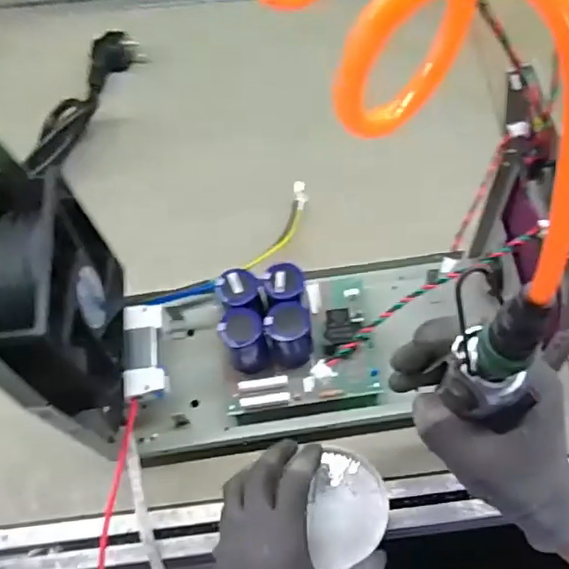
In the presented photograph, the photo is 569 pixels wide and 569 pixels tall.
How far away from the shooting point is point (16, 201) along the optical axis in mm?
389

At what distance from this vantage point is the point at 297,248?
59.9 centimetres

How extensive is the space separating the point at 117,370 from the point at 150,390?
0.129 ft

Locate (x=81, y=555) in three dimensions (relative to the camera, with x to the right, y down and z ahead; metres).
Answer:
(-0.161, 0.220, 0.470)

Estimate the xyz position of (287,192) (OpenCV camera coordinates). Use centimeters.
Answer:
(0.7, -9.1, 64.1)

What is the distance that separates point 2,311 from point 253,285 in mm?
186

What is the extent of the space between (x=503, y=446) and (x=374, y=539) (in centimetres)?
16.4

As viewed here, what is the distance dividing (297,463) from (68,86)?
57.8 centimetres

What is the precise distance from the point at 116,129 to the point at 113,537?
42.1cm

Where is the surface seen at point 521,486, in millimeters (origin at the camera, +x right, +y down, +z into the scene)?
(134, 114, 305)

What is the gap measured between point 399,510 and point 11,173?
0.368 metres

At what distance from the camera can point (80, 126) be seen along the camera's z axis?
677 mm

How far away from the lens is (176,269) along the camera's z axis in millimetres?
617

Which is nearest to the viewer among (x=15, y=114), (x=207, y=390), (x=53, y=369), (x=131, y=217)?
(x=53, y=369)

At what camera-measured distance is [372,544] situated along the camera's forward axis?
1.364ft

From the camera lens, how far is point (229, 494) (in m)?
0.430

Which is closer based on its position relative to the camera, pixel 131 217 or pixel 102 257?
pixel 102 257

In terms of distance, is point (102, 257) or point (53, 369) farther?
point (102, 257)

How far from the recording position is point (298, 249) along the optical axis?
599mm

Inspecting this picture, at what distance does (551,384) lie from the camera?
31.0cm

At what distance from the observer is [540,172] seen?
1.113 feet

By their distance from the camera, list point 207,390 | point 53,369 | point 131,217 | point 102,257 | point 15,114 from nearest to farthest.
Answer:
point 53,369 → point 102,257 → point 207,390 → point 131,217 → point 15,114
